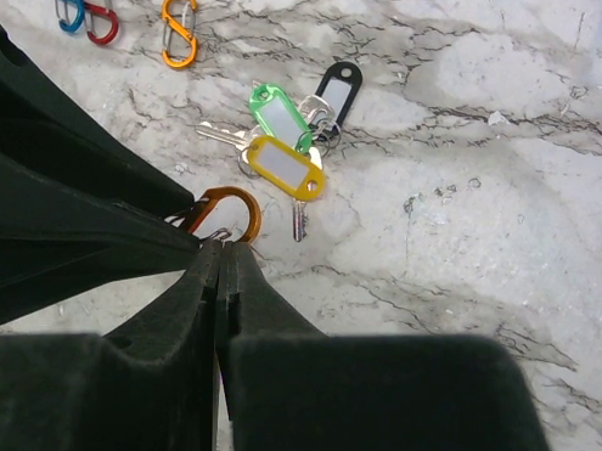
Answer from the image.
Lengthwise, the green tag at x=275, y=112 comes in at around 2 in.
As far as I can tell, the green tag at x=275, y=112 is 11 in from the camera.
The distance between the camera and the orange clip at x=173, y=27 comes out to 12 in.
